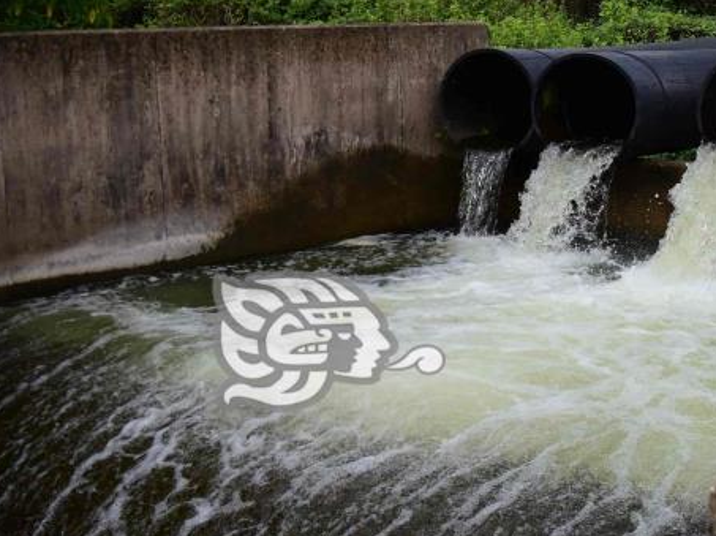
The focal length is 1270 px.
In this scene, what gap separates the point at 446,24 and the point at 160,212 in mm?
2944

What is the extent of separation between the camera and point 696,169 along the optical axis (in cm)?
832

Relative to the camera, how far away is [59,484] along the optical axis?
5.33 metres

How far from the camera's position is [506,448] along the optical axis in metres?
5.11

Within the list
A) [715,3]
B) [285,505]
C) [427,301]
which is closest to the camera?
[285,505]

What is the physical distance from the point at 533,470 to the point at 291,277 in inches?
157

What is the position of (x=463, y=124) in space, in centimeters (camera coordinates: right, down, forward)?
(85, -116, 1026)

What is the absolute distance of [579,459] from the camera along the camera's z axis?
4948mm

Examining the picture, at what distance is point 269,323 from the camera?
7422 millimetres

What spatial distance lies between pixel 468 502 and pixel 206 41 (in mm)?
5187

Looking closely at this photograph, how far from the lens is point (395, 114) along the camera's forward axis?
10028 mm

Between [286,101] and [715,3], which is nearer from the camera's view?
[286,101]

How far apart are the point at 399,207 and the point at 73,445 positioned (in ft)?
16.1

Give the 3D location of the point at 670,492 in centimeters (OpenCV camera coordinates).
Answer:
(114, 82, 460)

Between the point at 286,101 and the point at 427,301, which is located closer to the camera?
the point at 427,301

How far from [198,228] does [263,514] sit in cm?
454

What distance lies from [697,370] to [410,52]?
471 cm

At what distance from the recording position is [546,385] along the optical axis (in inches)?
232

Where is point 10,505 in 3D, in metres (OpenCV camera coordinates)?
(-1.42, 0.97, 5.32)

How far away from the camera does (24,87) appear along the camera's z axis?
825 centimetres

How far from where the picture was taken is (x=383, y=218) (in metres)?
10.0

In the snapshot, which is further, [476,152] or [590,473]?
[476,152]

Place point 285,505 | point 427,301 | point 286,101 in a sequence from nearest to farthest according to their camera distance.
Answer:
point 285,505 < point 427,301 < point 286,101
